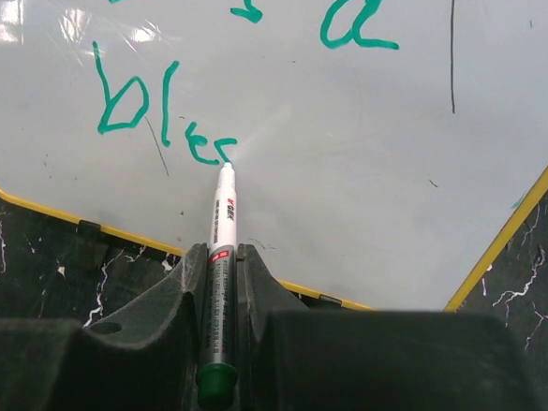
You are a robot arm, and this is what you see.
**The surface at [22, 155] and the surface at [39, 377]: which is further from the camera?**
the surface at [22, 155]

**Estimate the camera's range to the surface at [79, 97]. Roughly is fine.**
20 centimetres

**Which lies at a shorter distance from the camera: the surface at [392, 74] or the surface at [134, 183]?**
the surface at [392, 74]

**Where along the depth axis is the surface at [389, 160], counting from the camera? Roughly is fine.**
19 centimetres

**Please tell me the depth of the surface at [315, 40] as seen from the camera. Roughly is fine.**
16 centimetres

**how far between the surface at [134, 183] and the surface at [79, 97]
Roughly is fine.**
5 centimetres

